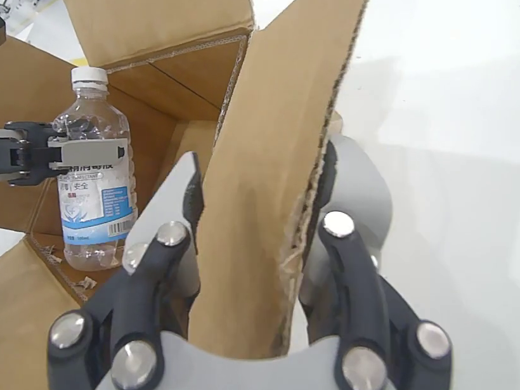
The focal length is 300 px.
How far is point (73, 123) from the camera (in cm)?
26.4
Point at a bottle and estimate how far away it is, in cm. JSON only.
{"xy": [97, 198], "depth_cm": 26.3}
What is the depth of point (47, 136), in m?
0.230
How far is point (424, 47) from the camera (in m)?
0.293
